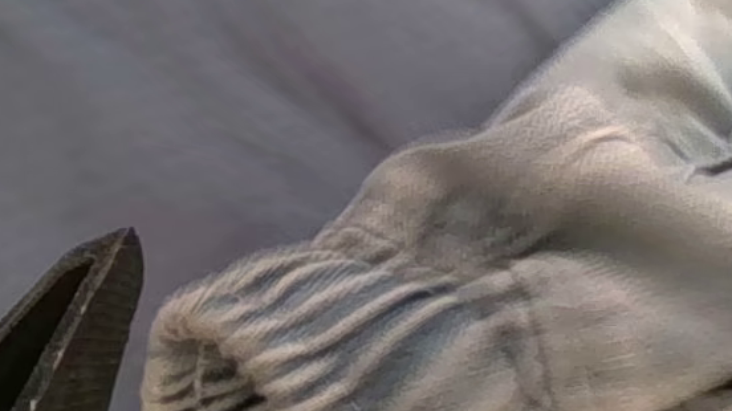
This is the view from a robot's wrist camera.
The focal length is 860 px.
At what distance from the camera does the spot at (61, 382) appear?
8.8 cm

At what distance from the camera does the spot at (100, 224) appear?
20.8 cm

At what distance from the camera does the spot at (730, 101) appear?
32.1 cm

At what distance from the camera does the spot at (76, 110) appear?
21.4 cm

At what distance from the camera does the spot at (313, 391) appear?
15.5 cm

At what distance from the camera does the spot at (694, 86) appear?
31.2 cm

